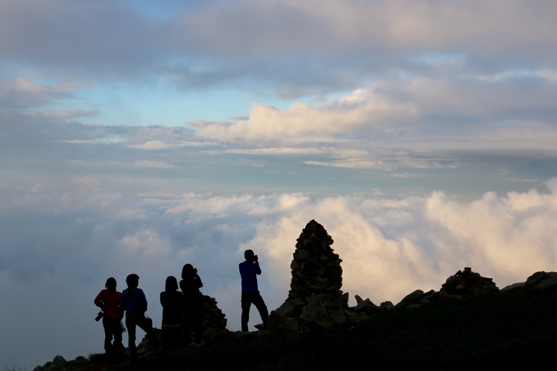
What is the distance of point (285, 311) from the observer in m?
19.5

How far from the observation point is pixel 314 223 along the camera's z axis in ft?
69.2

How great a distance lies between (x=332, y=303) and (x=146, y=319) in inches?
298

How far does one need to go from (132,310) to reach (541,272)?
14.0 m

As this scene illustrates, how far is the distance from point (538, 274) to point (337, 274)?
7.48 meters

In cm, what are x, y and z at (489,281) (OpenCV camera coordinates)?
(793, 359, 1847)

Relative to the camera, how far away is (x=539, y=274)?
691 inches

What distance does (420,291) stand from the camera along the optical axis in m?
18.2

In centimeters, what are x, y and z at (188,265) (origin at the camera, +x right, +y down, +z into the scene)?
(-262, 232, 1430)

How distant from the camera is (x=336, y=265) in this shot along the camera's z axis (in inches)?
811

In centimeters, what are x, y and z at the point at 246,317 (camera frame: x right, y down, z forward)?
(-107, 444, 1653)

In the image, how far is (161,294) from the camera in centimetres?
1337

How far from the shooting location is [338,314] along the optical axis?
16375mm

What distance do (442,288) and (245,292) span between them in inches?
305

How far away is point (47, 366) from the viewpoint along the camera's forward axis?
1833cm

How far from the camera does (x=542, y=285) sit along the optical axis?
16.8 m
